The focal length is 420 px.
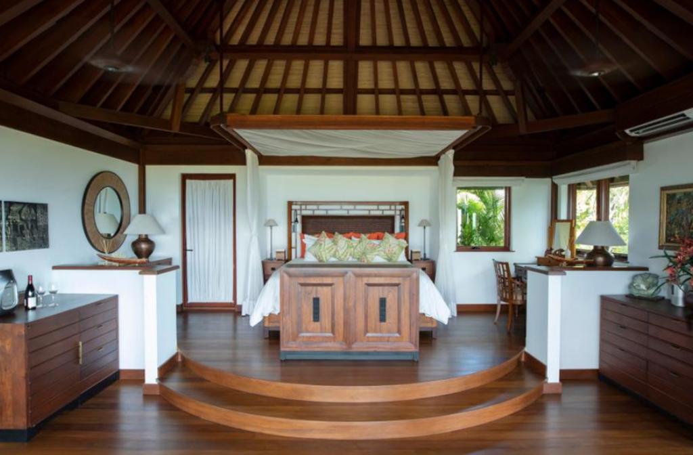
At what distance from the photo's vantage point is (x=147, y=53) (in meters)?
4.68

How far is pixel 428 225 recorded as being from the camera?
22.2 feet

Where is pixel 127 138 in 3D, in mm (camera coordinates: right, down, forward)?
(-3123, -1269, 6012)

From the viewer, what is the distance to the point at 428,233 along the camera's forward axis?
7.06m

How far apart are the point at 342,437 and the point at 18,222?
3.50 metres

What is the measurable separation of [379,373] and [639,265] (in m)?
3.21

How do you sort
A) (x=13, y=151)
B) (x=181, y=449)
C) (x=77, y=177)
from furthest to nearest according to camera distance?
(x=77, y=177)
(x=13, y=151)
(x=181, y=449)

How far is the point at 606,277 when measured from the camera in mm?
4387

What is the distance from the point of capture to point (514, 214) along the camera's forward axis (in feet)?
22.3

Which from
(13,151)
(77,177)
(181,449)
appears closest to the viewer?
(181,449)

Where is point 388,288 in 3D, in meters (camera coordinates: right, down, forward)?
(0.41, 0.60, 4.14)

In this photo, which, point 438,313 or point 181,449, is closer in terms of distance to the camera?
point 181,449

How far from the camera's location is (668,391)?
357 centimetres

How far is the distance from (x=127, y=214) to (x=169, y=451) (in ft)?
12.8

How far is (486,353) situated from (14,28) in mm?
5157

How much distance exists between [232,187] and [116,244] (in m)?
1.87

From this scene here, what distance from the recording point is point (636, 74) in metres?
4.17

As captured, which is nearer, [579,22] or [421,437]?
[421,437]

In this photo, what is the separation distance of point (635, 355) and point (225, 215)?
5.60 metres

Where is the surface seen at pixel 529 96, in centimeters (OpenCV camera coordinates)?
(253, -181, 582)

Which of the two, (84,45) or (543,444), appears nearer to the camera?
(543,444)

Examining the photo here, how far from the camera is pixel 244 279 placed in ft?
20.1

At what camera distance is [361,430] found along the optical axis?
10.7ft
